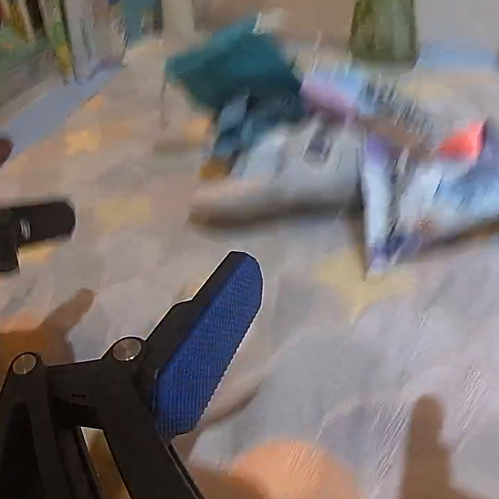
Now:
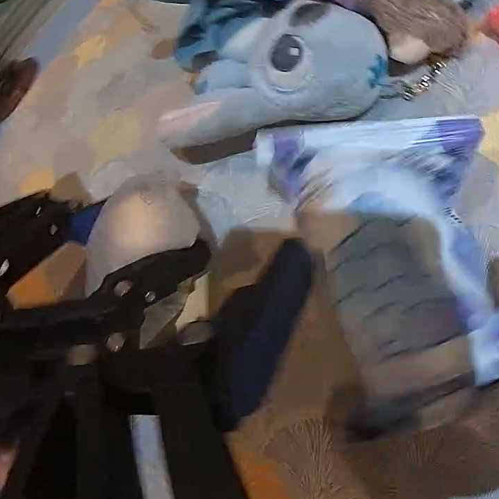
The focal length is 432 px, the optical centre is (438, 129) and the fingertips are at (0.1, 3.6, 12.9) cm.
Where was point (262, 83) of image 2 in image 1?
[299, 167]
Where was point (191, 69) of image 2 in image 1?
[227, 159]
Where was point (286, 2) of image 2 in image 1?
[308, 116]
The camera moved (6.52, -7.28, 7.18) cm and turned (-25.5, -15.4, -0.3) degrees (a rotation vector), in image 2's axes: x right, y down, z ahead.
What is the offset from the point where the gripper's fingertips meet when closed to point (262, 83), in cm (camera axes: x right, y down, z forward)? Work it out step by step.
Match in image 1: (299, 167)
Lens distortion: noticeable, but triangulation still works here
With the camera's turn undone = (299, 167) rotated by (25.5, 15.4, 0.3) degrees = (417, -31)
Shift in x = 417 - 262 = 155 px
Pixels from centre = 417 - 438 = -21 px
Depth = (focal length * move right - pixels from centre * move ahead) / shift = (432 * 6.52 - (-21) * 7.18) / 155 = (2816.64 - (-150.78)) / 155 = 2967.42 / 155 = 19.1 cm
Right of the camera ~ -8.3 cm
Down from the camera ~ -2.2 cm
From the fingertips = (right, down, depth) - fingertips = (-8.3, -2.2, 19.1) - (0.1, 3.6, 12.9) = (-8.4, -5.8, 6.2) cm
Is that point where the fingertips would close? no
